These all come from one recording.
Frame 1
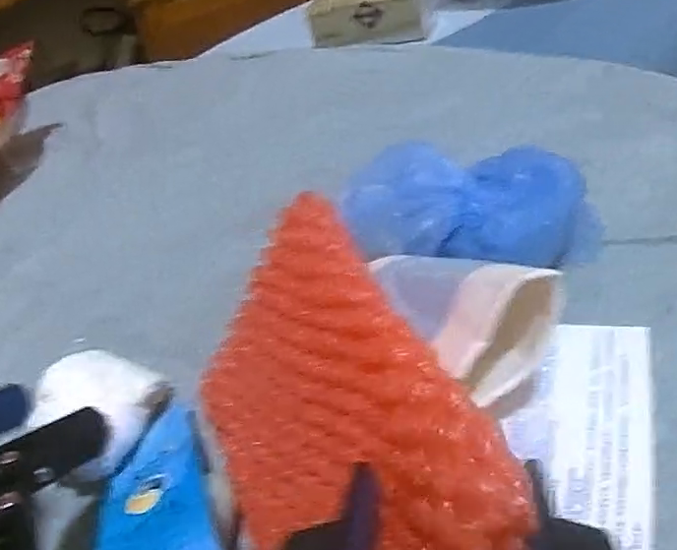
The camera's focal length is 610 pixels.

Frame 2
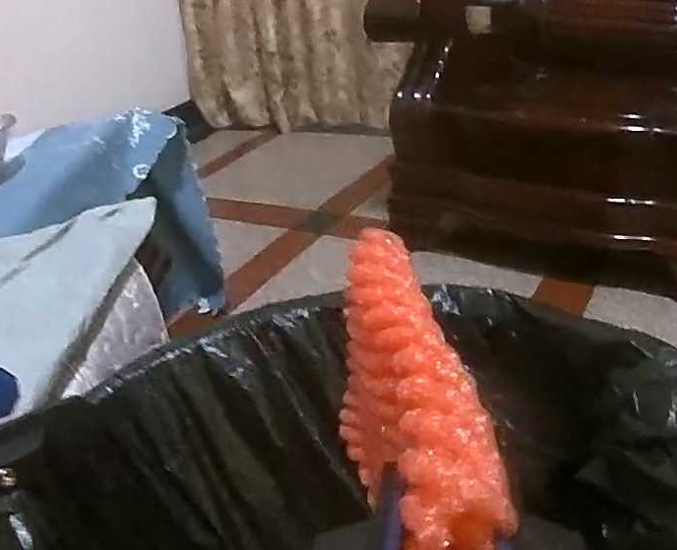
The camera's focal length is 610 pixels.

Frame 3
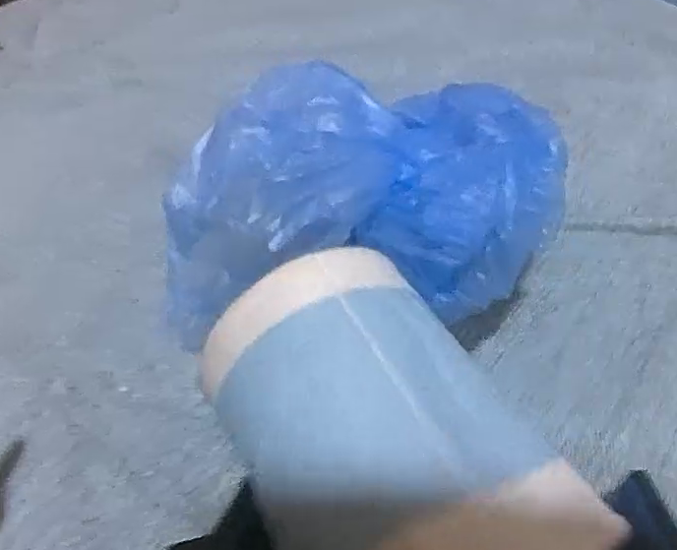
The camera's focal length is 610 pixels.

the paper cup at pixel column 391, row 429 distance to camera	9.0 centimeters
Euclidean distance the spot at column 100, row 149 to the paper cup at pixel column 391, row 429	26.3 centimeters
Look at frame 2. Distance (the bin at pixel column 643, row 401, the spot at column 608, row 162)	95.8 centimeters
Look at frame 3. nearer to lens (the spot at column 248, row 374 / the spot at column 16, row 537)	the spot at column 248, row 374
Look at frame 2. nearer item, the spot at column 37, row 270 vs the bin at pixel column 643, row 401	the bin at pixel column 643, row 401
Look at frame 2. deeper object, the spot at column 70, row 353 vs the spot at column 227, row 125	the spot at column 227, row 125
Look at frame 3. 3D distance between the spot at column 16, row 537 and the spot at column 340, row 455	12.2 centimeters
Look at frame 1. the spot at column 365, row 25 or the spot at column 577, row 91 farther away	the spot at column 365, row 25
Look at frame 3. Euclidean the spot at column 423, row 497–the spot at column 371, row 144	8.2 centimeters
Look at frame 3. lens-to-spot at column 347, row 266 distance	11.3 centimeters
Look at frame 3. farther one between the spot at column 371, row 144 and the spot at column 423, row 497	the spot at column 371, row 144
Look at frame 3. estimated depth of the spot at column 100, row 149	29.7 centimeters
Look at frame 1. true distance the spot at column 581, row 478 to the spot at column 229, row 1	127.0 centimeters
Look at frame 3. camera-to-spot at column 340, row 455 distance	9.0 centimeters
